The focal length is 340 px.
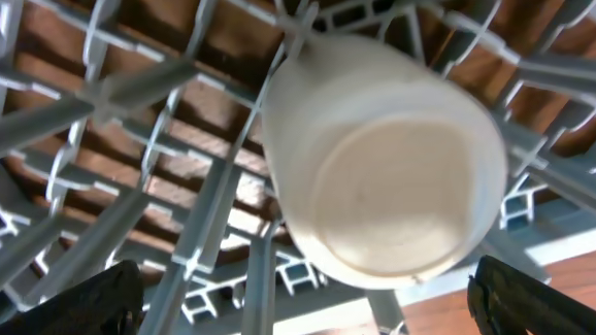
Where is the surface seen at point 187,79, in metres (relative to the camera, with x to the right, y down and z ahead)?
(-0.046, -0.037, 0.139)

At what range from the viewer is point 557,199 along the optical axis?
0.208 meters

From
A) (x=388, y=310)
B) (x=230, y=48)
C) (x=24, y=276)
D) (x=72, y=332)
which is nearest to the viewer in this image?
(x=72, y=332)

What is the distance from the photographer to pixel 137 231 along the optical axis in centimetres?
20.6

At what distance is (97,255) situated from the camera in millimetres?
140

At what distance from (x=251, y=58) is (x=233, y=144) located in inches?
1.86

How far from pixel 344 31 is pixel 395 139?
0.292 feet

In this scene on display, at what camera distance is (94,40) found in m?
0.142

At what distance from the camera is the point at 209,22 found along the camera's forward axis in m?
0.157

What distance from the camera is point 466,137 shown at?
8.6cm

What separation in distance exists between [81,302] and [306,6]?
0.141 metres

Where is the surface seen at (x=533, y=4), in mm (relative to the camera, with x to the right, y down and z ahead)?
(118, -82, 165)

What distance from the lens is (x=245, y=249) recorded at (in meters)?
0.210

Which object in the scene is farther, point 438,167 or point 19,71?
point 19,71

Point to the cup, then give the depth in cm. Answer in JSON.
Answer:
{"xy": [382, 161], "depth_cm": 8.7}

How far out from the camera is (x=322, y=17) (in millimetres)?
151

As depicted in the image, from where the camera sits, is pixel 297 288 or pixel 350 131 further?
pixel 297 288

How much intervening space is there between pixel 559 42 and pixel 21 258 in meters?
0.291
